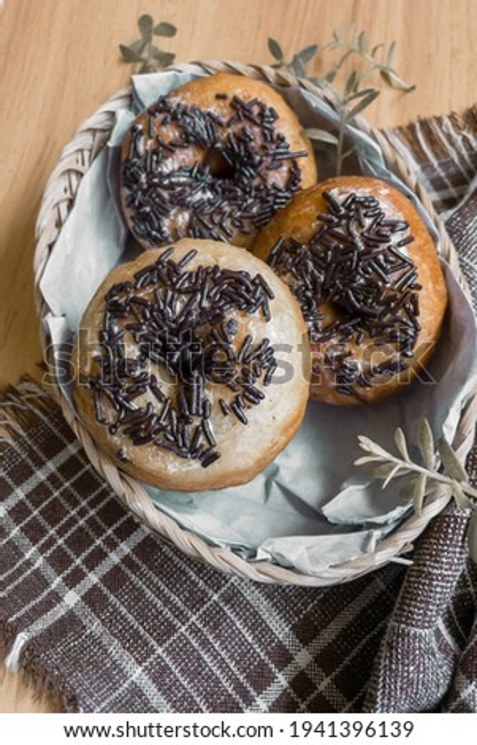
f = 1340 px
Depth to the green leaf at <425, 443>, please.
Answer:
44.0 cm
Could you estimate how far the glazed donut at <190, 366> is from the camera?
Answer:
47.3 cm
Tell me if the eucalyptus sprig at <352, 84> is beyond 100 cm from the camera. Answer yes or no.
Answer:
No
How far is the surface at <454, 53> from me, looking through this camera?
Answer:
56.6 cm
